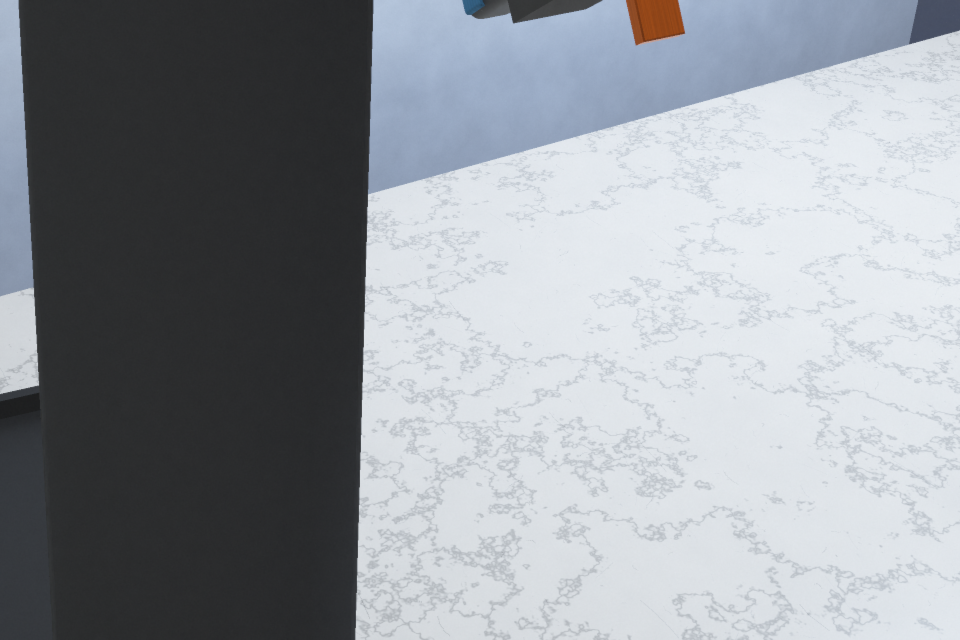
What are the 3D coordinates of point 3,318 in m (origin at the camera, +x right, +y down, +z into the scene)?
(-0.313, -0.001, 0.753)

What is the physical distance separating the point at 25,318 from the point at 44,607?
0.919ft

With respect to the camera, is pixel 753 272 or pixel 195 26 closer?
pixel 195 26

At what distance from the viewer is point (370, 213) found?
89.5 centimetres

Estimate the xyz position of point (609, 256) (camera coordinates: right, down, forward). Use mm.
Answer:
(95, -46, 839)

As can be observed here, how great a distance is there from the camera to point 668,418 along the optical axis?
66.7cm

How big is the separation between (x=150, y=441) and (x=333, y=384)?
0.104ft

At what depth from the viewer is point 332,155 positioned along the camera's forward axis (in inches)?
7.26

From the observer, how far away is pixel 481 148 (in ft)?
3.945

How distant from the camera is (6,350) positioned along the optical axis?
2.362ft

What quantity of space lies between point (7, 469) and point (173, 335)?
1.595 feet

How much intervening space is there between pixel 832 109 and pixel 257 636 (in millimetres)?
1015

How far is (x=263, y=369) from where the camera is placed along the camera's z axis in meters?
0.184

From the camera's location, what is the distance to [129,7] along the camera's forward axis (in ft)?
0.542

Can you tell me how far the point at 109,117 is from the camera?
6.71 inches

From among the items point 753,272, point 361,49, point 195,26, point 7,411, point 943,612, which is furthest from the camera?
point 753,272

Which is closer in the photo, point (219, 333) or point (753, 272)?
point (219, 333)

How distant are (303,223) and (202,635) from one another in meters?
0.072

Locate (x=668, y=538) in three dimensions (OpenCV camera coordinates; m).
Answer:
(0.095, 0.110, 0.579)

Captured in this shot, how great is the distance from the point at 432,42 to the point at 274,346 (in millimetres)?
962

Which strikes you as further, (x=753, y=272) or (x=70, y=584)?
(x=753, y=272)

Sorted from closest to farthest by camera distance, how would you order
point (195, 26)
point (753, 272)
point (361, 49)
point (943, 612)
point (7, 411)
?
point (195, 26), point (361, 49), point (943, 612), point (7, 411), point (753, 272)

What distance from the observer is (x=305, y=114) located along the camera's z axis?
0.583 ft
